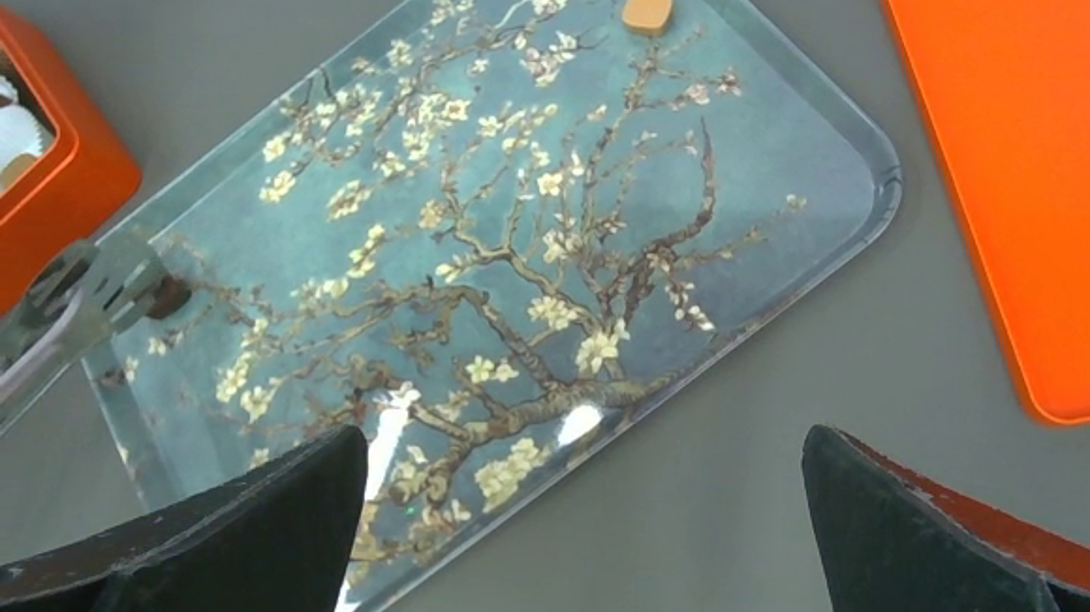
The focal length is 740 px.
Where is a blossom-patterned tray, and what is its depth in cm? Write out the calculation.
Pixel: (519, 211)
Edge pixels: (147, 499), (768, 21)
Span in pixels = √((768 - 147)² + (499 - 21)²) = 784 px
True span ≈ 44.8 cm
Depth = focal length · true span / span in pixels = 740 · 44.8 / 784 = 42.3 cm
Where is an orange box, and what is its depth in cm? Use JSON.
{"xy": [85, 175], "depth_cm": 46.8}
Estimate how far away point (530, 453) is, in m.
0.389
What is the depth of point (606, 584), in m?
0.367
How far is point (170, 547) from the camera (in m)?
0.084
